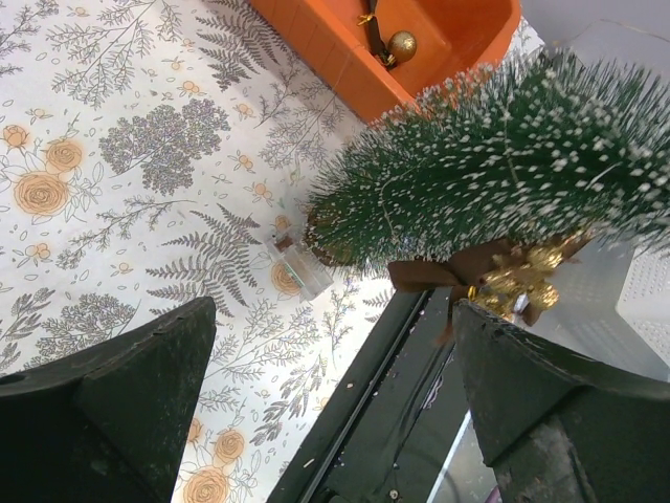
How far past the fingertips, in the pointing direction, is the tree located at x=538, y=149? roughly 57 mm
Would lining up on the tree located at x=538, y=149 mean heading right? yes
